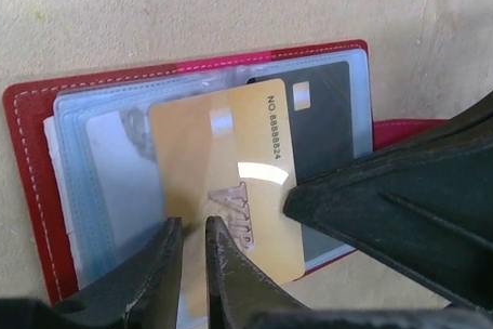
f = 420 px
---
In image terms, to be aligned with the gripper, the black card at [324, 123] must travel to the left.
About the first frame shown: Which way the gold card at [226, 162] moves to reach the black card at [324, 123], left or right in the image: right.
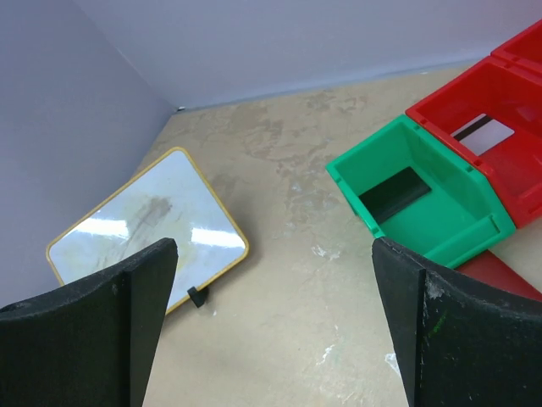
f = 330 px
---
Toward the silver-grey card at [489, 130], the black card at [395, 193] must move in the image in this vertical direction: up.
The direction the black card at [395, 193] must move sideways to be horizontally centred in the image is left.
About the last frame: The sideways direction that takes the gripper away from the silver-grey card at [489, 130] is left.
